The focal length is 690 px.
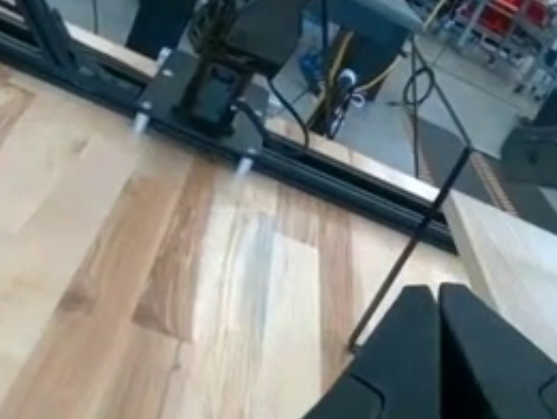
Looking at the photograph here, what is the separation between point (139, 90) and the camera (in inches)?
28.70

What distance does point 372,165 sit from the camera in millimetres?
856

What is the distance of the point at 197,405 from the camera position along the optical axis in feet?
1.368

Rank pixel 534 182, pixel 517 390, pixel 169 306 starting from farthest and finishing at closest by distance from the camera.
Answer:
pixel 169 306
pixel 534 182
pixel 517 390

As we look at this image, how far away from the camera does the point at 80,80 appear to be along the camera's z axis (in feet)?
2.331

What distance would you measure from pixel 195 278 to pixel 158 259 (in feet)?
0.100

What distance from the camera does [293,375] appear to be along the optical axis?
474 millimetres

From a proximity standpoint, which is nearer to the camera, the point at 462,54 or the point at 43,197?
the point at 43,197

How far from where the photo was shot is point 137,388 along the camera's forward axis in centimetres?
41.1

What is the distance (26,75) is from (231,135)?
204 millimetres

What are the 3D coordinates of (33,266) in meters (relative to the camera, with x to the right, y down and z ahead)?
(-0.155, 0.036, 0.463)

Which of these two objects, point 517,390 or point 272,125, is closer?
point 517,390

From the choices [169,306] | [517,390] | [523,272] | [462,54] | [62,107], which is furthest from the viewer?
[462,54]

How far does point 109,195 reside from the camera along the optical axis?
1.884 feet

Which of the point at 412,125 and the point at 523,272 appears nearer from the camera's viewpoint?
the point at 523,272

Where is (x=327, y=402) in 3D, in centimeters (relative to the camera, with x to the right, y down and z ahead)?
(0.5, 1.9, 6.8)

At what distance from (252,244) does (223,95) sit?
0.179 metres

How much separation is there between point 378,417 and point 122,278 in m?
0.441

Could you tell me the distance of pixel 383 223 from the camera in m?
0.752

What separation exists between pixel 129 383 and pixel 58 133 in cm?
28.9

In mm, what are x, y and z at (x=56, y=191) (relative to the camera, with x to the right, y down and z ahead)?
(-167, -14, 549)

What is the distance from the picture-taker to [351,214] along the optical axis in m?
0.738

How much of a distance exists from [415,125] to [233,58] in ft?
10.199
